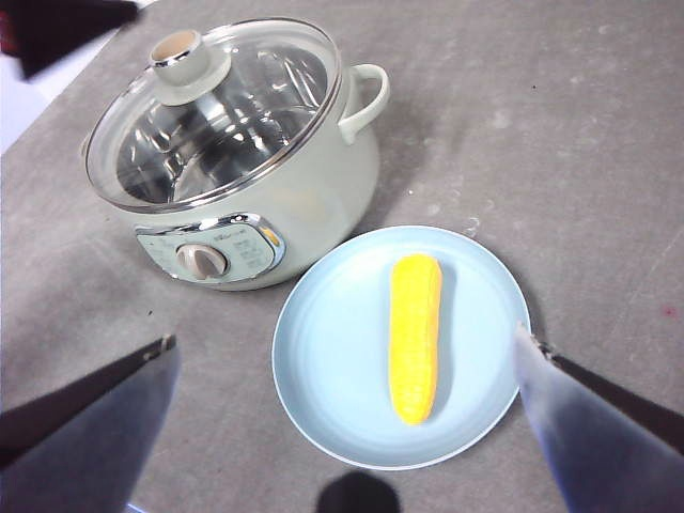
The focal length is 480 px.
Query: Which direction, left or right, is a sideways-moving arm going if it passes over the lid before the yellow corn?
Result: right
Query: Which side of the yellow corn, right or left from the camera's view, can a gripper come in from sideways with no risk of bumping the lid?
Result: right
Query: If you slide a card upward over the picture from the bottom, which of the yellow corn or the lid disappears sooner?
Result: the yellow corn
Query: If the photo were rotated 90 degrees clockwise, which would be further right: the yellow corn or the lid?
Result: the lid
